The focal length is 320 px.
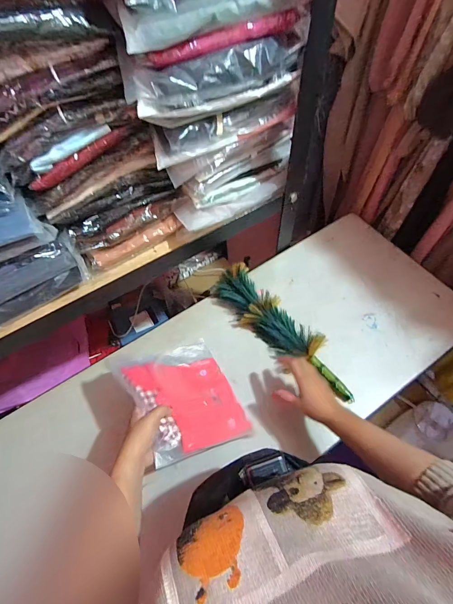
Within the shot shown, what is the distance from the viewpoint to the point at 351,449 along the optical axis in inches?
20.02

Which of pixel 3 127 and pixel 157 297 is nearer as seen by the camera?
pixel 3 127

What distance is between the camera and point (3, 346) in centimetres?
109.8

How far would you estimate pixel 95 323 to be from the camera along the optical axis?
1245 millimetres

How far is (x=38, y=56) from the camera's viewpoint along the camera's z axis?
45.6cm

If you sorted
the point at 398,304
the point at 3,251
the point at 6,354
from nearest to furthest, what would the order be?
the point at 3,251, the point at 398,304, the point at 6,354

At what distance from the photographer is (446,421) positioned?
120.6 centimetres

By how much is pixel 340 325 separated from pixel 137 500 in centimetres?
57.2

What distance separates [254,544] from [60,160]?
60.1 cm

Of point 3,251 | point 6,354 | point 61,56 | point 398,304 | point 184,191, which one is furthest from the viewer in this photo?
point 6,354

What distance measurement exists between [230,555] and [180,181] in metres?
0.550

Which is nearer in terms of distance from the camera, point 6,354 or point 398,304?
point 398,304

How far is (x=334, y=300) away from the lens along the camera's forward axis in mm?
811

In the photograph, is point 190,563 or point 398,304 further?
point 398,304

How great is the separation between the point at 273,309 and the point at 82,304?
2.669ft

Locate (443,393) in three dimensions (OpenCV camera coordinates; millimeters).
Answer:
(803, 339, 1186)

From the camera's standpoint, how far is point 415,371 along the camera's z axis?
27.34 inches

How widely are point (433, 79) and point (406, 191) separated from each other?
0.989 ft

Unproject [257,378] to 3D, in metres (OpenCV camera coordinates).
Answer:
(0.070, 0.172, 0.717)

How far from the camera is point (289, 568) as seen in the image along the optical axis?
25.1cm

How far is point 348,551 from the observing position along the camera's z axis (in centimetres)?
25.2

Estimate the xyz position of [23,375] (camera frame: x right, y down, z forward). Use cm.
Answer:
(-72.2, 26.3, 114.0)

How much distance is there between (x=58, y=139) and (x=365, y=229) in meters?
0.812
